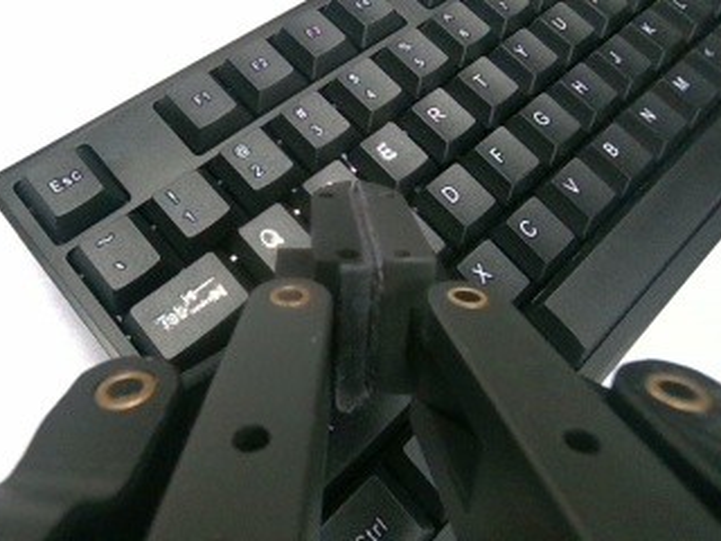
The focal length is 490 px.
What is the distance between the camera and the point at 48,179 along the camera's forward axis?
0.336ft

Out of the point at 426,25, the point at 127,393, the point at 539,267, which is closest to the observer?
the point at 127,393

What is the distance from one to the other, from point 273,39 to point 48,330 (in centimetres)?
9.5

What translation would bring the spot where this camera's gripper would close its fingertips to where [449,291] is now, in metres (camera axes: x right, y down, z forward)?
(0.019, 0.008, -0.026)

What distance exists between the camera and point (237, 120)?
120mm

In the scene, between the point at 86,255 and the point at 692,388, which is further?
the point at 86,255

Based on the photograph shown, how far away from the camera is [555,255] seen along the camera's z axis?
4.78 inches

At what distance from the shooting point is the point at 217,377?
6.0 centimetres

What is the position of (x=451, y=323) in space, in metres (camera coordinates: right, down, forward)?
(0.013, 0.008, 0.074)

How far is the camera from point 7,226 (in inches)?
4.58

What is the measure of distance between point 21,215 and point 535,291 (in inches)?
4.74

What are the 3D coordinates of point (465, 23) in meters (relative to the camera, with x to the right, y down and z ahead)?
(0.030, -0.071, 0.143)

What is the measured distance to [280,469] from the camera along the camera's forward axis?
49 millimetres

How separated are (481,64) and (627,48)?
0.05 m

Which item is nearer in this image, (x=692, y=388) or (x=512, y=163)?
(x=692, y=388)

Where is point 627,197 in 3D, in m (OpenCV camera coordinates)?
(0.071, -0.020, 0.137)

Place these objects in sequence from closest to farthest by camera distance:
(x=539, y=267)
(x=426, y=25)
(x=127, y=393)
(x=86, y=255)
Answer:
(x=127, y=393), (x=86, y=255), (x=539, y=267), (x=426, y=25)

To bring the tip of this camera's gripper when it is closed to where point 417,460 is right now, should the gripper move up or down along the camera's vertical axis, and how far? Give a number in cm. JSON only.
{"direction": "down", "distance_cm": 4.3}

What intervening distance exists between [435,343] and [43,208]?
8.8cm

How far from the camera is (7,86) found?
0.428ft

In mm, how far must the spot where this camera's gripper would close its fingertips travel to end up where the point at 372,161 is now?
27

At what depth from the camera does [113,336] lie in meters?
0.10

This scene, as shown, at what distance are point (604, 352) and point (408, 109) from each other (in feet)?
0.25

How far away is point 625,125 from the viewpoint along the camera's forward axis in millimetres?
144

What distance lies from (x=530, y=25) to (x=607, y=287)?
3.22 inches

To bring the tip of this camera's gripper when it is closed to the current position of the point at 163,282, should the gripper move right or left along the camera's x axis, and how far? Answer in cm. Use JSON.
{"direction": "left", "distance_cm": 3.9}

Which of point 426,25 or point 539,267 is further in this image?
point 426,25
